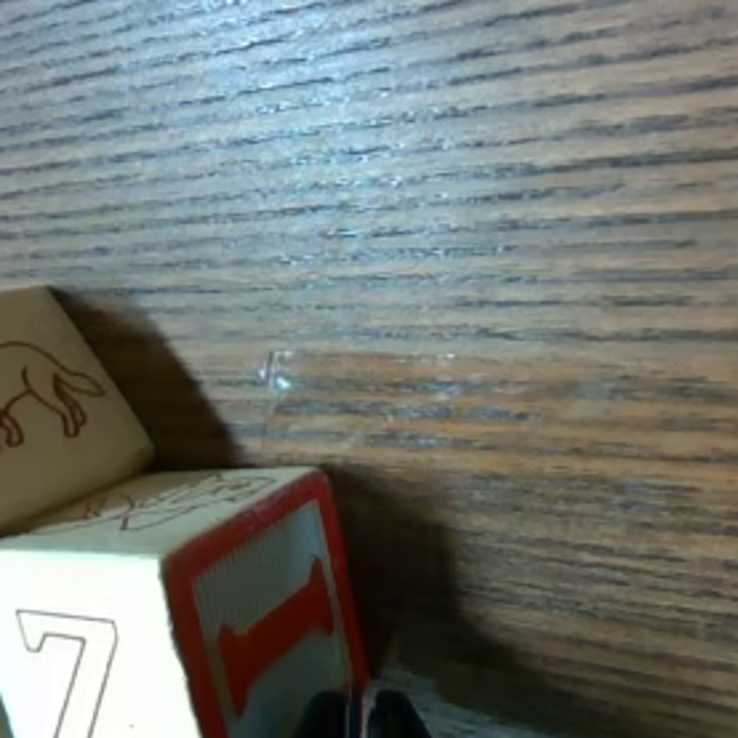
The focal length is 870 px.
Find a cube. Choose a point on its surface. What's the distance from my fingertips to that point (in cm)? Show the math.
Where the fingertips would meet: at (360, 730), depth ≈ 9.5 cm
Cube: at (166, 603), depth ≈ 7.8 cm
Ahead = object depth − fingertip depth = 7.8 − 9.5 = -1.7 cm
Right of the fingertips ≈ -1.8 cm
Down from the fingertips ≈ -1.8 cm
Total distance = √(ahead² + right² + down²) = √((-1.7)² + (-1.8)² + (-1.8)²) = 3.1 cm
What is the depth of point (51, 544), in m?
0.087
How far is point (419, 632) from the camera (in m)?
0.103
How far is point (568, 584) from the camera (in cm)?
9.2
